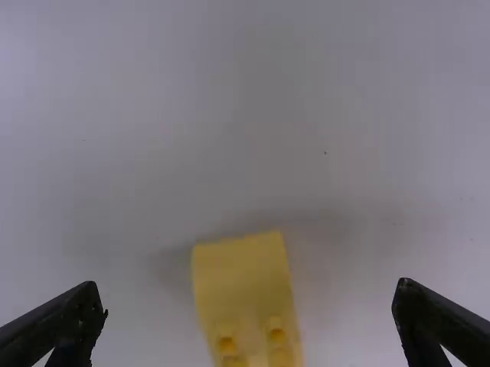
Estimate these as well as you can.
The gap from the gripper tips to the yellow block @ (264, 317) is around 0.8 centimetres.
